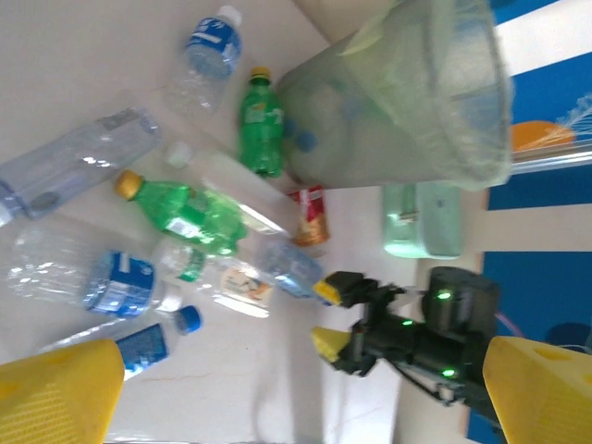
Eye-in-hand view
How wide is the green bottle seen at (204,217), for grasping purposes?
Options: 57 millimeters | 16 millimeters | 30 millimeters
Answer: 57 millimeters
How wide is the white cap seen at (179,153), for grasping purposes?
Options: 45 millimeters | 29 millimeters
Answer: 29 millimeters
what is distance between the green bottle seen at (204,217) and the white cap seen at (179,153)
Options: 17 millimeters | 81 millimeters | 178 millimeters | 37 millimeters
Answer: 81 millimeters
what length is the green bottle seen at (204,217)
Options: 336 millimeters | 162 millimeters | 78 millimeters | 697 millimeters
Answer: 162 millimeters
